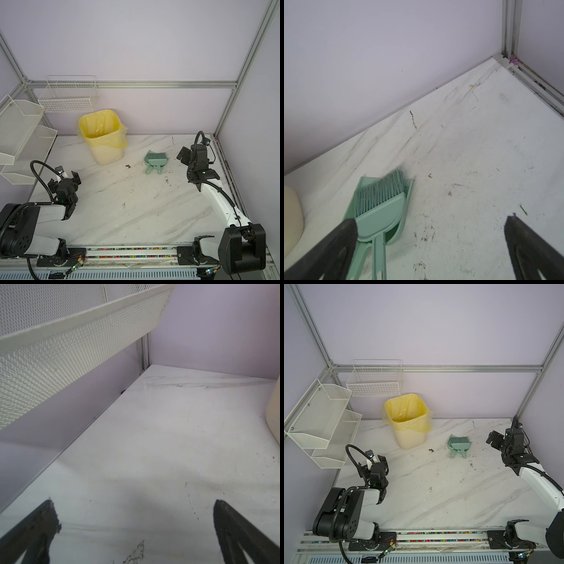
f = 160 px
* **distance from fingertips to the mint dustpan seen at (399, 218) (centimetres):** 22.0
